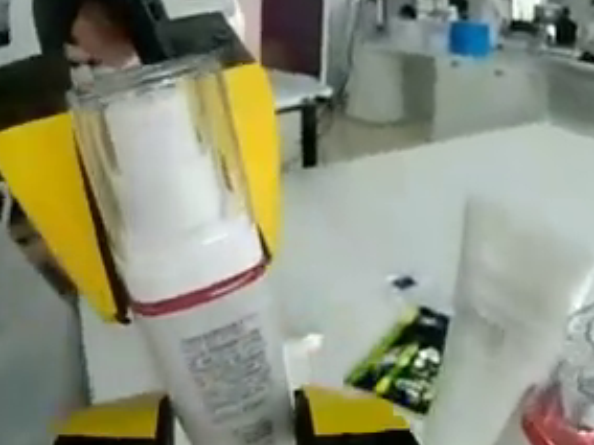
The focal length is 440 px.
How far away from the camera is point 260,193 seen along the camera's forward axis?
0.10 m

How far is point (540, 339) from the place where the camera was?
0.14 meters

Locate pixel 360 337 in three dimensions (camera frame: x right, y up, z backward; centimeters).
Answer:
(5.7, -9.9, -37.4)

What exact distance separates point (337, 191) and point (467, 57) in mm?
2712

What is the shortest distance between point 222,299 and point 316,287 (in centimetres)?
37.1

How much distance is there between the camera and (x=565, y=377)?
0.13 m

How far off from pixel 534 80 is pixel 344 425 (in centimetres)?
267.8

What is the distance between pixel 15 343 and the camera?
0.29 metres

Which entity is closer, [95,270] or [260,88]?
[95,270]

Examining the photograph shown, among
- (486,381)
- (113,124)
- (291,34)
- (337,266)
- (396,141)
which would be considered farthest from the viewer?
(396,141)

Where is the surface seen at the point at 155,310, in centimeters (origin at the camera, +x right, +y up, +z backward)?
(-2.6, -1.6, -7.8)

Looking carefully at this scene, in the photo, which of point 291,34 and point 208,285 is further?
point 291,34

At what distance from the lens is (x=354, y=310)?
40.9cm

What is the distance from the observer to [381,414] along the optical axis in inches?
3.72

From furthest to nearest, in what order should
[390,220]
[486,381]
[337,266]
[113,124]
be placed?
[390,220]
[337,266]
[486,381]
[113,124]

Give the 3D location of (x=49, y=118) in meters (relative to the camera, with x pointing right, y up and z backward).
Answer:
(-0.054, 0.023, -0.085)

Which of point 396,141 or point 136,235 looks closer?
point 136,235

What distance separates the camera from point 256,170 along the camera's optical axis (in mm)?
102

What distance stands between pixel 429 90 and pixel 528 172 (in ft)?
9.24

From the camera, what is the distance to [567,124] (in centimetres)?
177.7

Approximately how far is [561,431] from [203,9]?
7.21 inches

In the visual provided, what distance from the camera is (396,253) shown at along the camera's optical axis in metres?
0.51

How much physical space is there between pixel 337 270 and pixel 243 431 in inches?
15.04
